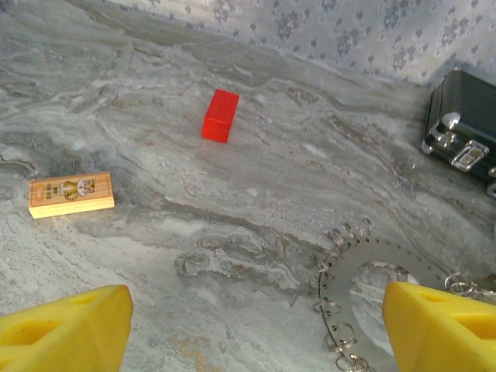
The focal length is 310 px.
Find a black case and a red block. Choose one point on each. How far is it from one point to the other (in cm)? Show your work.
Black case: pixel (460, 128), depth ≈ 38.0 cm
Red block: pixel (221, 111), depth ≈ 33.5 cm
Difference in the image plane ≈ 29.7 cm
Depth difference = 38.0 - 33.5 = 4.5 cm
Straight-line distance = √(difference in the image plane² + depth difference²) = √(29.7² + 4.5²) = 30.0 cm
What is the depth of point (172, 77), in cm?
40.7
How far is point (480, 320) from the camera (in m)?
0.071
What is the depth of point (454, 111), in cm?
38.8
